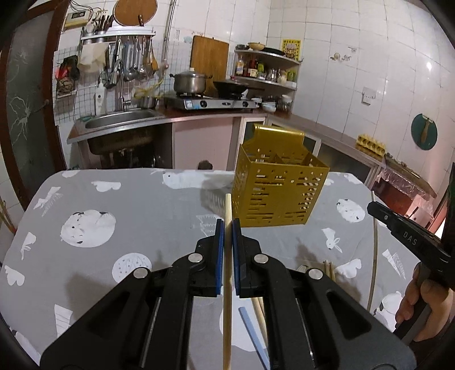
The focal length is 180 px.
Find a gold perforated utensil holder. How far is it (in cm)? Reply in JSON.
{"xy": [277, 193], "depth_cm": 28.1}
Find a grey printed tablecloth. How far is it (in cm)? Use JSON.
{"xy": [128, 199], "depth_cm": 31.8}
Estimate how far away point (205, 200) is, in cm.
35.5
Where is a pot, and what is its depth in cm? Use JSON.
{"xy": [190, 81], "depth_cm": 107.9}
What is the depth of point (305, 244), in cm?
28.6
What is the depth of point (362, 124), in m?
1.306
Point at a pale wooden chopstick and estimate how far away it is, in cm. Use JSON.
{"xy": [227, 313], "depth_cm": 9.0}
